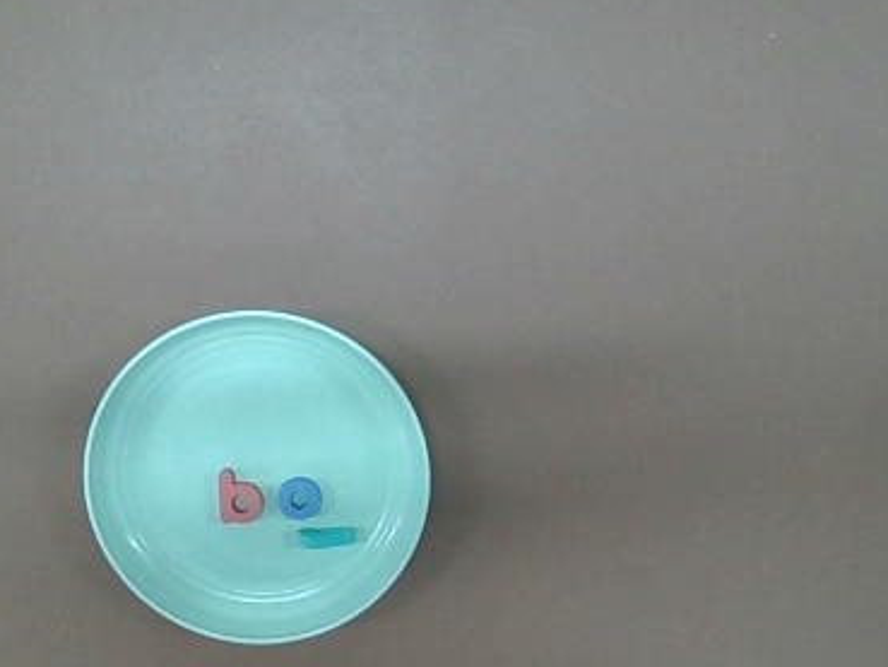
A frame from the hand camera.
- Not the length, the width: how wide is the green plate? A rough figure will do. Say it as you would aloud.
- twenty centimetres
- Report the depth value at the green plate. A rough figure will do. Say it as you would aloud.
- fifty-four centimetres
